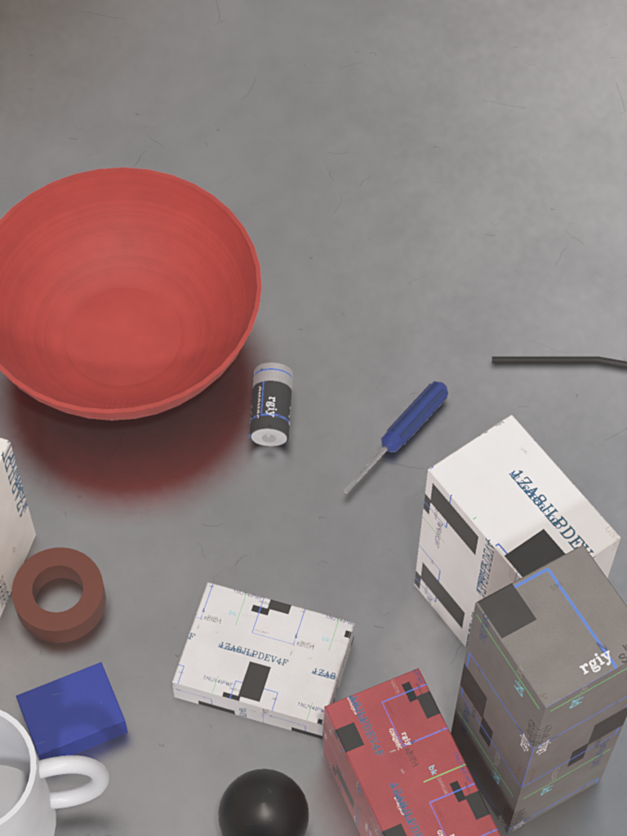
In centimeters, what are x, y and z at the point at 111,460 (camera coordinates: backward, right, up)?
(-128.8, -13.3, -2.8)

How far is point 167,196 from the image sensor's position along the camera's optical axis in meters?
1.330

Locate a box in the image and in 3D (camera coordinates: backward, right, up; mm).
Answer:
[263,660], at (-1191, -31, -148)

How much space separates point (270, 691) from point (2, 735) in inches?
6.42

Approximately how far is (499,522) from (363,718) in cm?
13.9

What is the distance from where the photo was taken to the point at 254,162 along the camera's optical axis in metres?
1.407

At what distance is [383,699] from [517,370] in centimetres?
29.6

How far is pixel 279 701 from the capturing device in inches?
46.39

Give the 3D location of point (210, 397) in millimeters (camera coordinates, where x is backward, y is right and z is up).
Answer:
(-1312, -69, 14)

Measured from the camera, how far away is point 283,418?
1.279 meters

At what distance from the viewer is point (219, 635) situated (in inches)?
47.20

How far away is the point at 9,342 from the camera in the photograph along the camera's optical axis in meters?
1.297

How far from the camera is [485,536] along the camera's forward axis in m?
1.085

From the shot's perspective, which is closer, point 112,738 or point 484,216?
point 112,738

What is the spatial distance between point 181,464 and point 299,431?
81 mm

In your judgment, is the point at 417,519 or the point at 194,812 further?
the point at 417,519

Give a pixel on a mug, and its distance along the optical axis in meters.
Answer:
[37,792], 1.095 meters

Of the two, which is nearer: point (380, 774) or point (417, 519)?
point (380, 774)

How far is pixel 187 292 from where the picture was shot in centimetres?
134.2
